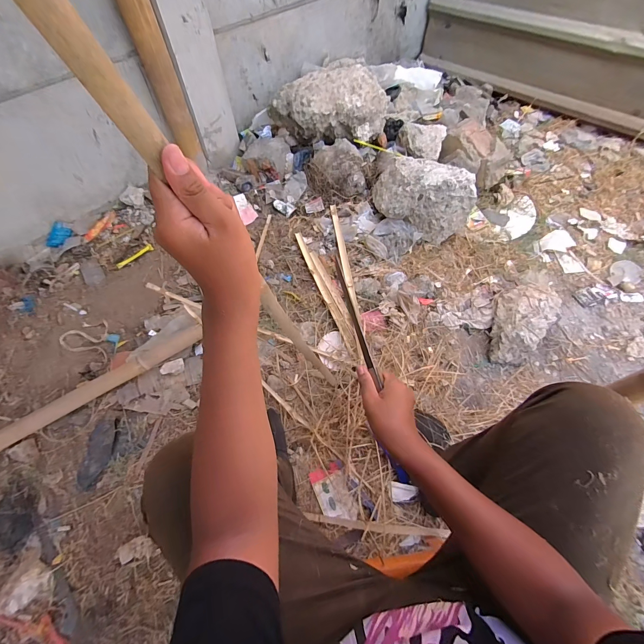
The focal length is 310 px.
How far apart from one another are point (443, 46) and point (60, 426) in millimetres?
2408

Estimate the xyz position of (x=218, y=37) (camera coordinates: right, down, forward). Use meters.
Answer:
(-0.368, -1.012, 1.106)

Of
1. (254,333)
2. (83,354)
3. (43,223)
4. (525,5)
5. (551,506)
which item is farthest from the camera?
(525,5)

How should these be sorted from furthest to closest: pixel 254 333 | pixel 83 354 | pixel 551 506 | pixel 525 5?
pixel 525 5 → pixel 83 354 → pixel 551 506 → pixel 254 333

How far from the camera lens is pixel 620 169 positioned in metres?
1.280

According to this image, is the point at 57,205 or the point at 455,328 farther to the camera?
the point at 57,205

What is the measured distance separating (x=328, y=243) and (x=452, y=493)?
3.106 feet

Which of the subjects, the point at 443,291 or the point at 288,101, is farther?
the point at 288,101

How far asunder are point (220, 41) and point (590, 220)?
60.54 inches

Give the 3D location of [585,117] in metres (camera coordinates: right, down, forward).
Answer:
(1.210, -0.938, 1.427)

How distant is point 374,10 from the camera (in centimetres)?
142.1

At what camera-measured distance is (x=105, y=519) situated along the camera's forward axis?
726mm

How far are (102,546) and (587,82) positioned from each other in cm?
234.5

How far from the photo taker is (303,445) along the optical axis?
0.810 metres

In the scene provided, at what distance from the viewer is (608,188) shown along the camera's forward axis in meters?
1.263

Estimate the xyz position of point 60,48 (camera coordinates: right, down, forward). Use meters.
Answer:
(-0.135, -0.142, 0.161)

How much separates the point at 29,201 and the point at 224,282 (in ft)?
4.154

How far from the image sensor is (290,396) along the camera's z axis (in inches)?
34.81

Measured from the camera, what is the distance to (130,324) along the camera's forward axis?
999mm

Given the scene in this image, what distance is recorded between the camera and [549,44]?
1.385 m

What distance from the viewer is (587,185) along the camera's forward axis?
1287 mm

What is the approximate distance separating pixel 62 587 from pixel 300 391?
65.8cm

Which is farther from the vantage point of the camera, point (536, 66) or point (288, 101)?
point (536, 66)
